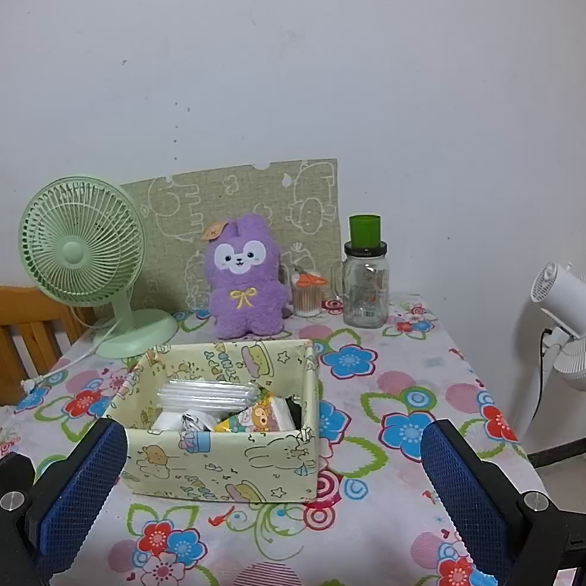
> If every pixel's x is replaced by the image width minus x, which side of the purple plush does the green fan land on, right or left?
right
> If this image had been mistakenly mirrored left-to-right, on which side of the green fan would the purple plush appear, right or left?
left
